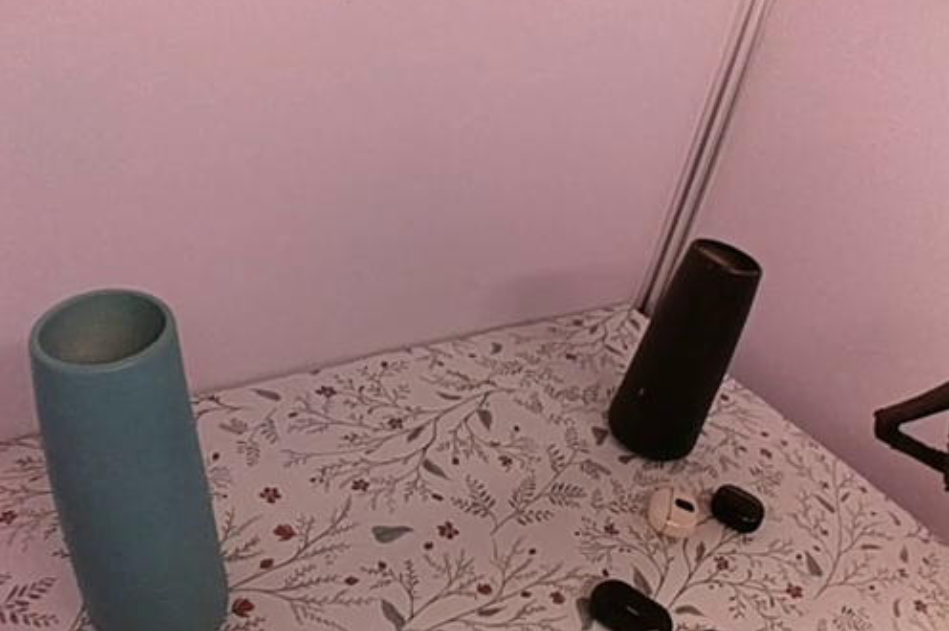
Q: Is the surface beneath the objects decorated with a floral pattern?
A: Yes, it is.
Q: The black cylinder located at (682, 350) width?
A: 86 millimetres.
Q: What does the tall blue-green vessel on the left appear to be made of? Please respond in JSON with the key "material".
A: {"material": "ceramic or matte plastic"}
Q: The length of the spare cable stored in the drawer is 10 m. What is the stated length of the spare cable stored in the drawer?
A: 10 m
Q: What is the real-world size of the black cylinder located at (682, 350) at its longest?
A: 224 millimetres.
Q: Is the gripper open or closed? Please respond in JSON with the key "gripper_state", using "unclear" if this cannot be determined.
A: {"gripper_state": "unclear"}
